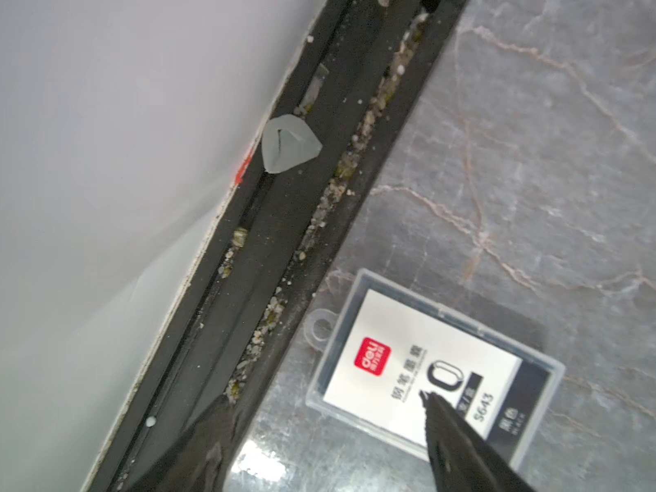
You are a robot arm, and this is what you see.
Q1. how far point [546, 422] from point [34, 414]
Measure in centimetres. Number only.
A1. 20.3

Q2. Could you estimate how far the black frame rail located at [281, 255] is from the camera? Measure in centimetres. Number only.
A2. 13.4

Q3. distance from point [261, 418] to the black frame rail located at [281, 255]? Measure in centimetres. Number only.
A3. 6.8

Q4. Which is closer: point [34, 414], point [546, 422]?
A4. point [34, 414]

Q5. Does point [44, 177] appear closer to the camera than point [125, 260] in this picture?
A5. yep

Q6. Looking at this photo, what's the depth of point [577, 319]? Measure in centimetres. Number only.
A6. 11.7

